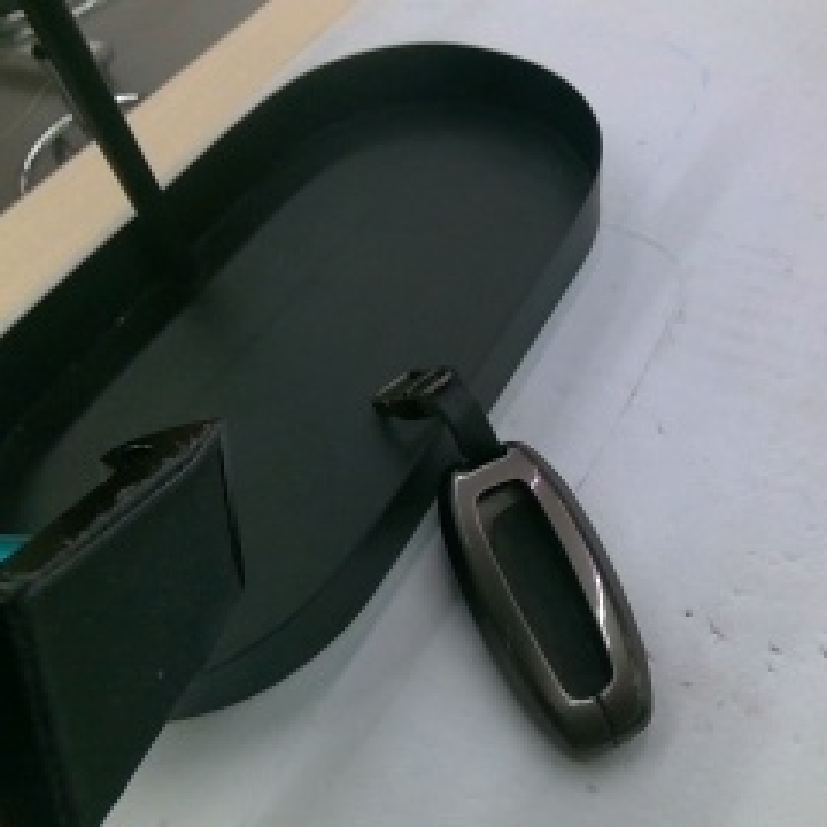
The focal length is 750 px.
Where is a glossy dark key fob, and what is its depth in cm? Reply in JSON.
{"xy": [528, 559], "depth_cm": 20.8}
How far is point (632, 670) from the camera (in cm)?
19.6
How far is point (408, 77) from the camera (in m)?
0.34
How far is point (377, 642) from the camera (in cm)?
21.9
